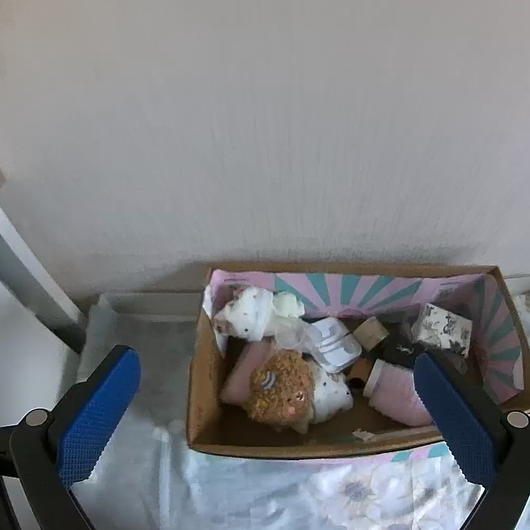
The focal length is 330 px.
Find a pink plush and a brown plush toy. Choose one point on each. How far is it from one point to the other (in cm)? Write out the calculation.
Pink plush: at (235, 392), depth ≈ 28.2 cm
Brown plush toy: at (282, 382), depth ≈ 25.2 cm
Gap across the image ≈ 4.7 cm
Depth gap = 28.2 - 25.2 = 3.0 cm
Straight-line distance = √(gap across the image² + depth gap²) = √(4.7² + 3.0²) = 5.6 cm
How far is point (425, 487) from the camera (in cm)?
26.0
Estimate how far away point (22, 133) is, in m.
0.187
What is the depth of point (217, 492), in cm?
26.9
